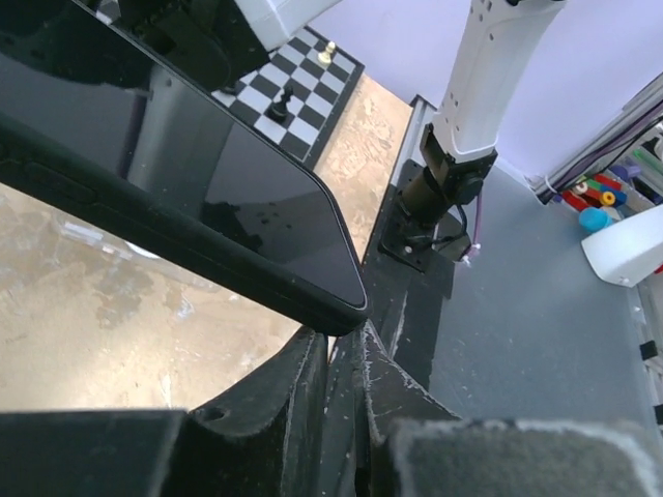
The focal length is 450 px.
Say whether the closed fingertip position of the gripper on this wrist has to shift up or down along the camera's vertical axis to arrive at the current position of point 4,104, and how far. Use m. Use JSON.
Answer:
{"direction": "up", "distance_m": 0.053}

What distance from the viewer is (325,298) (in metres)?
0.120

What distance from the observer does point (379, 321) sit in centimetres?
48.3

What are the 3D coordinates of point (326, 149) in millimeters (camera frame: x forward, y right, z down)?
(609, -5, -135)

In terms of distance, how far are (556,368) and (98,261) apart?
55.6cm

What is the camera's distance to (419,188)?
56.9 centimetres

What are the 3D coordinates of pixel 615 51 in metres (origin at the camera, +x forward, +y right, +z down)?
(0.655, 0.440, -0.305)

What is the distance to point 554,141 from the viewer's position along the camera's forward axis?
0.780 m

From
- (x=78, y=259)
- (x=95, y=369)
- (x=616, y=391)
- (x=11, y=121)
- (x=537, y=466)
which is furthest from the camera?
(x=616, y=391)

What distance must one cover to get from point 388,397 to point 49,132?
0.083m

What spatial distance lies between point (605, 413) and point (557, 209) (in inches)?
15.96

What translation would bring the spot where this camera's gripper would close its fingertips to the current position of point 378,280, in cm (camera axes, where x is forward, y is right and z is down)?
(36.8, 5.3, 1.1)

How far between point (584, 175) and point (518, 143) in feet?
0.456

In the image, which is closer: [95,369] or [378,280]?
[95,369]

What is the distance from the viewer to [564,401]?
549mm

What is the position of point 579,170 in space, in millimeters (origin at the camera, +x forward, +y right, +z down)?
(782, 454, -143)

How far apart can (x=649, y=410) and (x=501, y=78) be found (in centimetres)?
56.3

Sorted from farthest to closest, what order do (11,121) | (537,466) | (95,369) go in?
(95,369)
(11,121)
(537,466)

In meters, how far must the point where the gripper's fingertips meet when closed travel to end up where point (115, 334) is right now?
0.276

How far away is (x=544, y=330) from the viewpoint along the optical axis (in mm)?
611

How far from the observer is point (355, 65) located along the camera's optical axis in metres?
0.739

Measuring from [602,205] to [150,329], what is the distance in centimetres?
87.8

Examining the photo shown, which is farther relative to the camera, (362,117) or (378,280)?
(362,117)

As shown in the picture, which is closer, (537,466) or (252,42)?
(537,466)

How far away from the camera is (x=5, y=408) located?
0.304 metres

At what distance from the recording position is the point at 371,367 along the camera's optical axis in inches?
3.82

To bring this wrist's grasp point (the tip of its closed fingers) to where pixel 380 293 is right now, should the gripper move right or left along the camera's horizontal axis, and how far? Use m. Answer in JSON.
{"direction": "right", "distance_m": 0.054}
